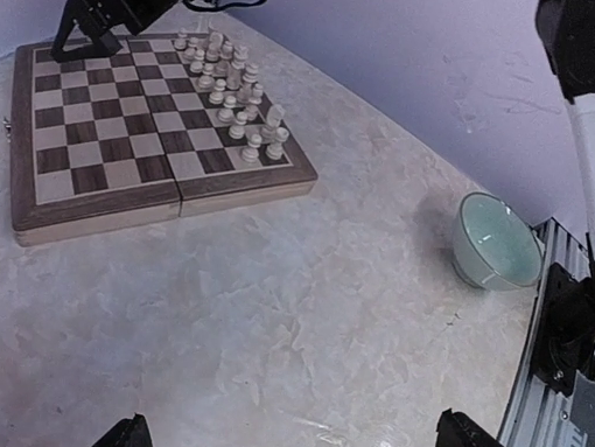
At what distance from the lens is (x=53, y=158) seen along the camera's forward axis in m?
0.32

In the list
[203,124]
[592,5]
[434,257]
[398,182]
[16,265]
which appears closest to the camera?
[592,5]

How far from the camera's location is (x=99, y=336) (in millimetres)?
267

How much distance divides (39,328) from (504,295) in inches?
18.50

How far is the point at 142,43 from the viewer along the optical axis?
0.46 meters

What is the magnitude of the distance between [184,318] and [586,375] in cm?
47.0

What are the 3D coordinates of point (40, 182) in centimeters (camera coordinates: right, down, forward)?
(-21.4, -3.6, 29.7)

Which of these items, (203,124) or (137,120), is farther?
(203,124)

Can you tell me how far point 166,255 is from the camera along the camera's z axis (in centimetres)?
32.9

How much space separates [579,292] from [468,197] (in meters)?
0.18

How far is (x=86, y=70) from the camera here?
1.311ft

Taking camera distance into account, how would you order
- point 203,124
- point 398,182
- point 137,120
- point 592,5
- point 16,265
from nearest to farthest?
point 592,5 → point 16,265 → point 137,120 → point 203,124 → point 398,182

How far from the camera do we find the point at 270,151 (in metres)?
0.40

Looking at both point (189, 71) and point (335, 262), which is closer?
point (335, 262)

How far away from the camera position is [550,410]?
13.95 inches

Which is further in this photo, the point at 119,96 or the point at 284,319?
the point at 119,96

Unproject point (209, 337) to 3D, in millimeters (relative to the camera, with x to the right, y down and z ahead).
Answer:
(-66, 86, 298)

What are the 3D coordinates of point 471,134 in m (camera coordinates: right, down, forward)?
(0.279, -0.143, 0.612)

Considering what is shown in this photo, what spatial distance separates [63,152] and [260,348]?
24.2 cm

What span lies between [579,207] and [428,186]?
0.955 feet

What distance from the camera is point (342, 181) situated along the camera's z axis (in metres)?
0.46

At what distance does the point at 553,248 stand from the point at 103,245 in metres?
0.60

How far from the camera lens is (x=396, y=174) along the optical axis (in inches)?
19.83
